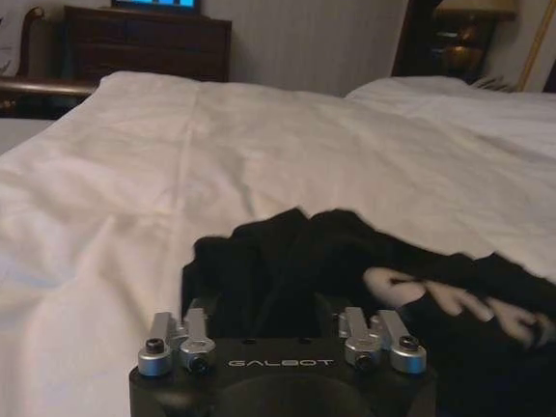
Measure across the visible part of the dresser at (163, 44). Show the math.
True span ~ 111.2 cm
Endpoints: (68, 43), (229, 45)
Span in the image = sqrt((229 - 68)**2 + (45 - 43)**2) = 161 px
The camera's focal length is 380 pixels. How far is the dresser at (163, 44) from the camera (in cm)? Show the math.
Distance = focal length * true span / span in the image = 380 * 111.2 / 161 = 262.5 cm
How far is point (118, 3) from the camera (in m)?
2.891
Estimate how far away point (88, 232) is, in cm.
37.2
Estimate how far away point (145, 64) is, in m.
2.720
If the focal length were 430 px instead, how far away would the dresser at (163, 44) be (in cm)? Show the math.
Distance = focal length * true span / span in the image = 430 * 111.2 / 161 = 297.0 cm
